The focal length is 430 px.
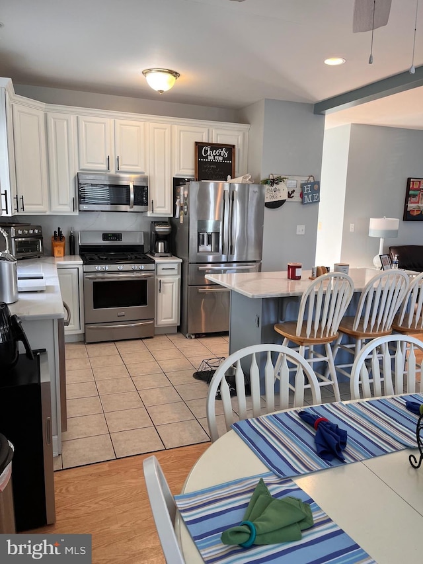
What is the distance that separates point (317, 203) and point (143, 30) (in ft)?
9.33

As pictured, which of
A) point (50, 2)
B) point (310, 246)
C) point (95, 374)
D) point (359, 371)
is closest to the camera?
point (359, 371)

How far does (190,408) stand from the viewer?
121 inches

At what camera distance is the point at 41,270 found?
3.73m

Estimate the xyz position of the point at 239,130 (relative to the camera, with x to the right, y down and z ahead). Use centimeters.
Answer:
(32, -175, 498)

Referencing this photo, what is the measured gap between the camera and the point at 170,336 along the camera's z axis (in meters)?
4.79

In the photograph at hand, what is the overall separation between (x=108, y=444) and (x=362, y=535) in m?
1.98

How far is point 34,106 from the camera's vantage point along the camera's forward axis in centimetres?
407

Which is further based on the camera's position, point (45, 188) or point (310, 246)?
point (310, 246)

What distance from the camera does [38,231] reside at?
4.30m

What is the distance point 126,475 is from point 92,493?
0.20 metres

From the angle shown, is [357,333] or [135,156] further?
[135,156]

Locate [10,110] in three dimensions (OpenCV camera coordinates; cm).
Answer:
(-172, -147, 370)

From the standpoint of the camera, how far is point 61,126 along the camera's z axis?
4309 mm

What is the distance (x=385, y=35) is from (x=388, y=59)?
509 mm

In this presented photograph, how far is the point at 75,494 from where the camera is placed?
2152mm

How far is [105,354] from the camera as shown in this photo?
164 inches

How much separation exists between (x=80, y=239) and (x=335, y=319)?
3.01 metres

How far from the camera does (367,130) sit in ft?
20.5

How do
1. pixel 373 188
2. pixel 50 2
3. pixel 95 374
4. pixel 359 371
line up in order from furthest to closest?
pixel 373 188, pixel 95 374, pixel 50 2, pixel 359 371

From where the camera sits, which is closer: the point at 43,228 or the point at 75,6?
the point at 75,6

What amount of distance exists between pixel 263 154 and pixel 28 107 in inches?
94.9

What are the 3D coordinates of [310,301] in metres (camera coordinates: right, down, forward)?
(0.64, 0.12, 2.77)
